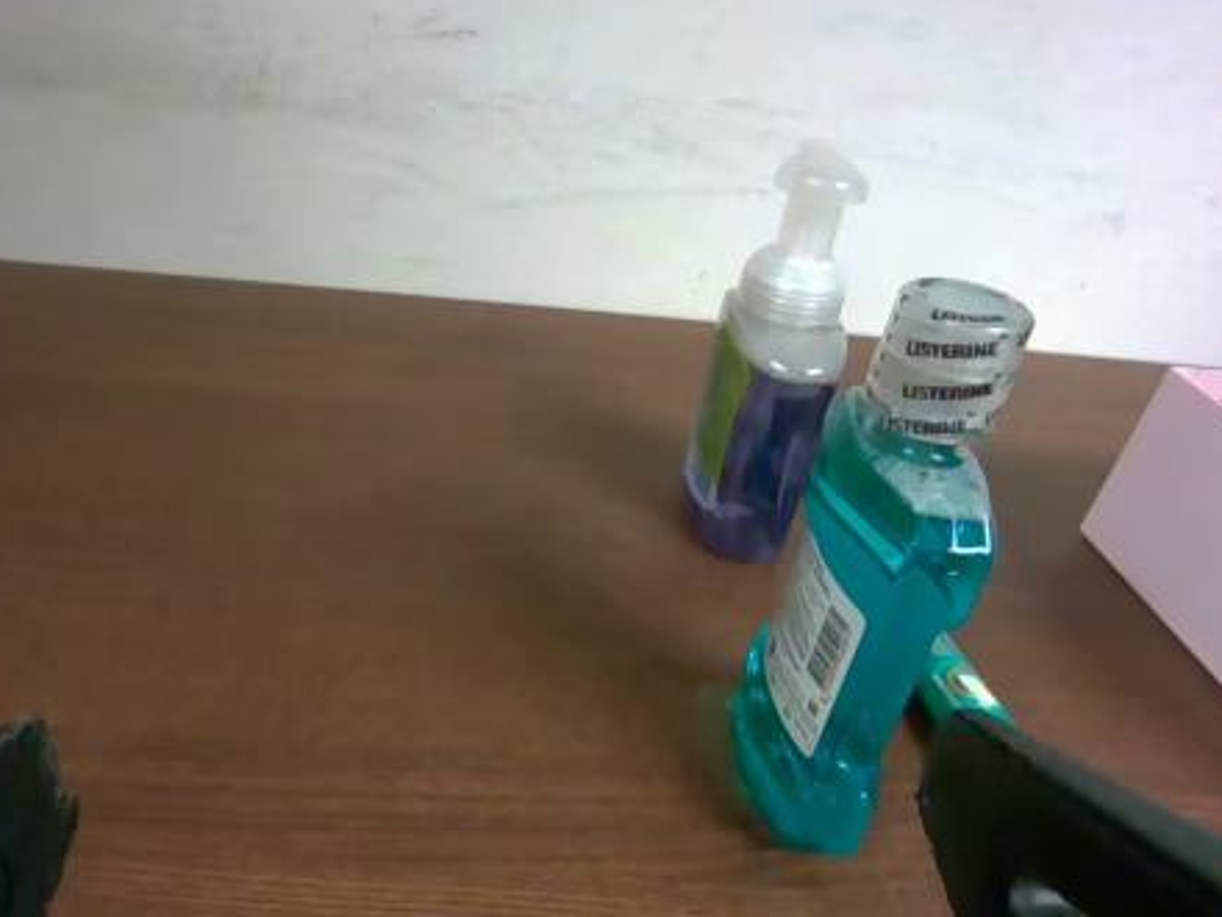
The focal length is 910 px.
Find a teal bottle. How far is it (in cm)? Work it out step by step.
Pixel: (901, 526)
Opposite edges: (803, 539), (975, 596)
Span in the image = sqrt((975 - 803)^2 + (596 - 539)^2) = 181 px
Physical span ≈ 4.6 cm
Distance from the camera = focal length * physical span / span in the image = 910 * 4.6 / 181 = 23.1 cm
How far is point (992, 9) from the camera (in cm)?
52.7
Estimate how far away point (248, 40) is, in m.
0.54
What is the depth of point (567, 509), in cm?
42.7
